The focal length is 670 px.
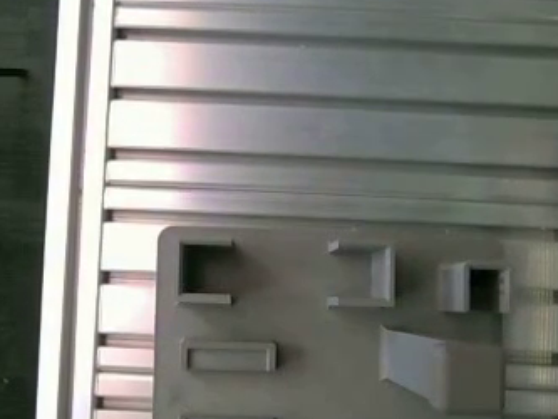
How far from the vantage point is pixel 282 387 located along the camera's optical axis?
407mm

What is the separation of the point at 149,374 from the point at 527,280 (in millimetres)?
248

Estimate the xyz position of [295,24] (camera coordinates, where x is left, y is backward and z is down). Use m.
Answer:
(-0.010, -0.447, -0.120)

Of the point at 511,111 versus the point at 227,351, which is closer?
the point at 227,351

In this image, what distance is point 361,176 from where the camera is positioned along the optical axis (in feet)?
1.435

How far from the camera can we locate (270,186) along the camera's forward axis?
433mm

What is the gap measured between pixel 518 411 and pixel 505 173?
0.153 metres

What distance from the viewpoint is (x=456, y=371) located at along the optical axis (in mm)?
279

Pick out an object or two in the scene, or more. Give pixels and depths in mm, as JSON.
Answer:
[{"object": "grey plate", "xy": [315, 359], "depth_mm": 411}]

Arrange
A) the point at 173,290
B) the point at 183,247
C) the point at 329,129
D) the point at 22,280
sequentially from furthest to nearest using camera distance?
1. the point at 22,280
2. the point at 329,129
3. the point at 173,290
4. the point at 183,247

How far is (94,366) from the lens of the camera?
409mm

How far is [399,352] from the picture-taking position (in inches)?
14.78

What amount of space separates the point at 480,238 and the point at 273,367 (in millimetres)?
155

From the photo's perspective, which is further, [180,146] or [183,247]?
[180,146]

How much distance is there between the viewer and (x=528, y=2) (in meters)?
0.459

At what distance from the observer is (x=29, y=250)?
1.234 meters

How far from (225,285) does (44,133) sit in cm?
97.2

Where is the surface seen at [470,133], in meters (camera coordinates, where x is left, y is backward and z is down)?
(-0.123, -0.445, -0.048)
